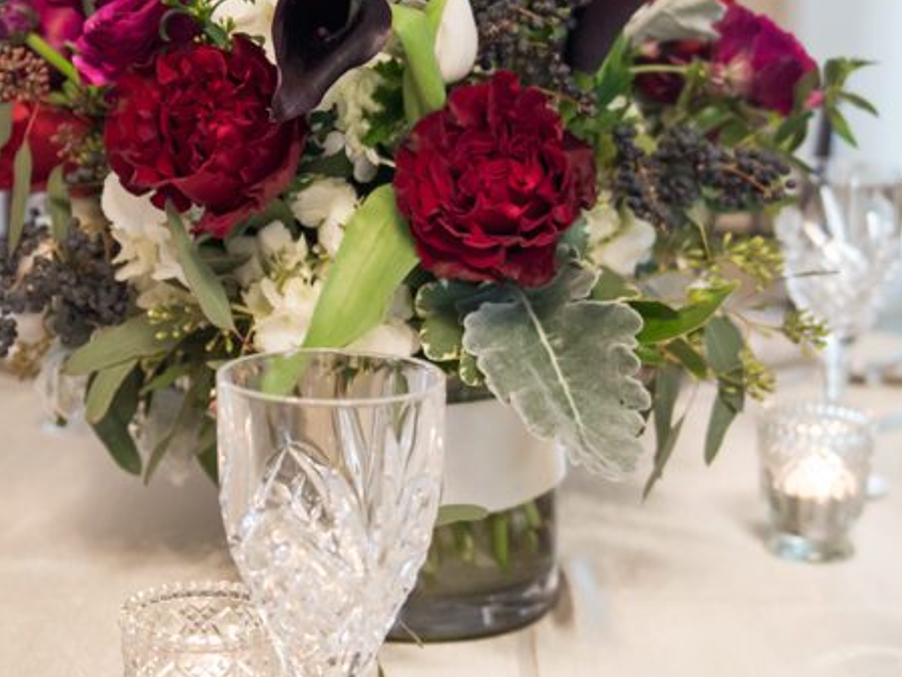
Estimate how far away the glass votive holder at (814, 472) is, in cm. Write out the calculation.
Opposite edges: (814, 400), (814, 563)
Real size ≈ 9.9 cm
Size in the image = 563 - 400 = 163 px
Focal length ≈ 1790 px
Distance = focal length * real size / size in the image = 1790 * 9.9 / 163 = 108.7 cm
